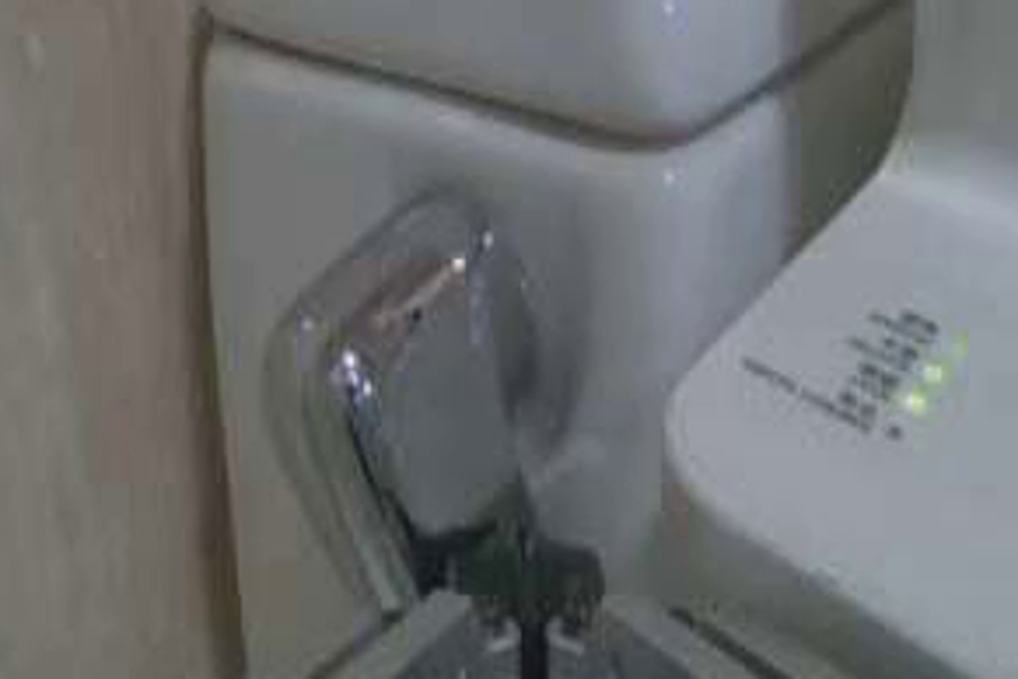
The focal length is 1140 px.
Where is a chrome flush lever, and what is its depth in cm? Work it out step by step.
Position in the image: (400, 362)
Opposite edges: (299, 490), (527, 310)
Size in pixels = √((527 − 299)² + (490 − 310)²) = 290 px
Real size ≈ 5.3 cm
Distance from the camera = focal length × real size / size in pixels = 1140 × 5.3 / 290 = 20.8 cm
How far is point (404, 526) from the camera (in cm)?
20.0
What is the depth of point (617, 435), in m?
0.22
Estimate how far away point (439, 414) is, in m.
0.21
